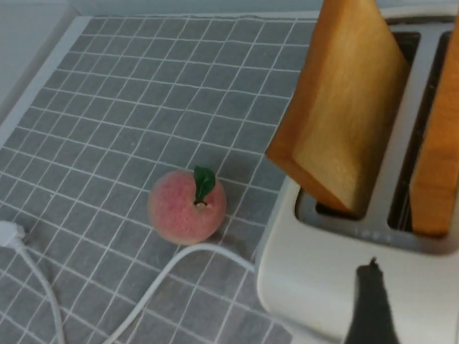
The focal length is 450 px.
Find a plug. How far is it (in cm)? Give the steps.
Position in the image: (8, 231)
Edges: (7, 247), (10, 222)
Span in pixels = √((10 − 7)² + (247 − 222)²) = 25 px
Actual span ≈ 3.3 cm
Distance = focal length × actual span ÷ span in pixels = 450 × 3.3 ÷ 25 = 59.4 cm
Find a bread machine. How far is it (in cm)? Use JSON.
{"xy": [455, 276], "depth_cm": 19.6}
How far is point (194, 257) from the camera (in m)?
0.480
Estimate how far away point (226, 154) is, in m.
0.540
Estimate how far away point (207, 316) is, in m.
0.439
